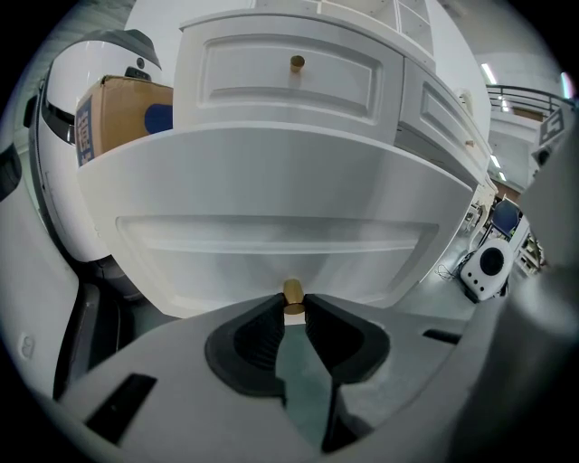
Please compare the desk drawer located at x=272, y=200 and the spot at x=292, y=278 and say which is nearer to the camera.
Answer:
The desk drawer located at x=272, y=200
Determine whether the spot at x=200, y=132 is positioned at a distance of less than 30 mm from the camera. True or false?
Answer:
False
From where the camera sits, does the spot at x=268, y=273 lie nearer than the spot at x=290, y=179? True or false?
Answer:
False
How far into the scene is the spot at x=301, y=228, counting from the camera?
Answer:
About 110 mm
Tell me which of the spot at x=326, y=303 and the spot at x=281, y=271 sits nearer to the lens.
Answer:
The spot at x=326, y=303
